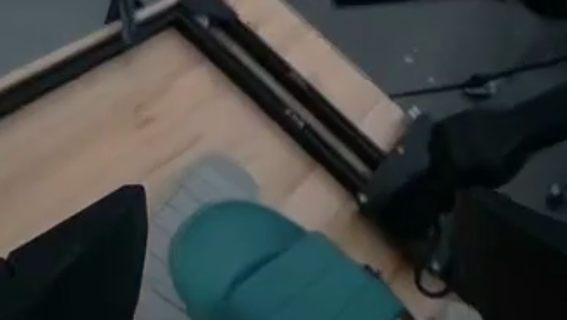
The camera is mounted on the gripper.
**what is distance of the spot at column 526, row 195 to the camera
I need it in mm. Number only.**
2226

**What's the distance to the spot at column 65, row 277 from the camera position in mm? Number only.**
71

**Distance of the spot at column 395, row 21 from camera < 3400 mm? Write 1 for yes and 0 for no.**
1

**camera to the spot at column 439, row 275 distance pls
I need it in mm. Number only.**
648

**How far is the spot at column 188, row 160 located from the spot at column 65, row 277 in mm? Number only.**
532

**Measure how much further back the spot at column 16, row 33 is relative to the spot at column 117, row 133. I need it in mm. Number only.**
1014

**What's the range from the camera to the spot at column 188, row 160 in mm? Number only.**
597

